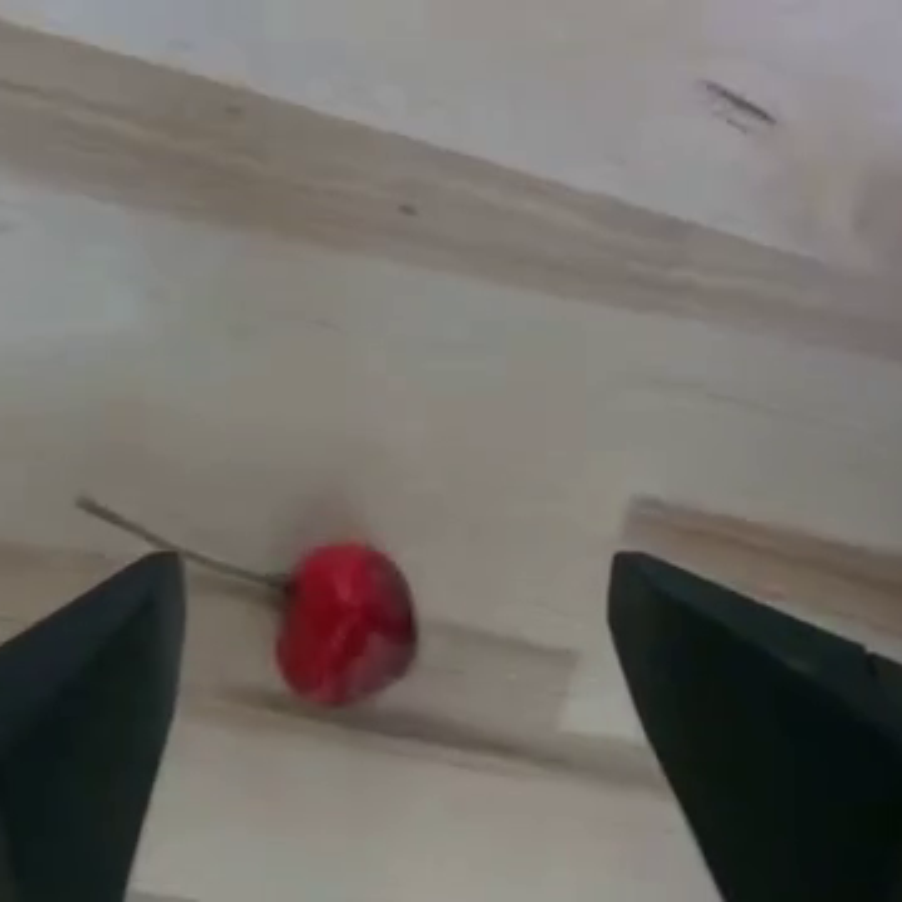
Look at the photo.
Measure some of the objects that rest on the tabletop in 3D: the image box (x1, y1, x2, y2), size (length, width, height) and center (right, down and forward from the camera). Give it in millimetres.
1. red cherry: [276, 544, 416, 707]; [22, 19, 17]; [-16, 25, 124] mm

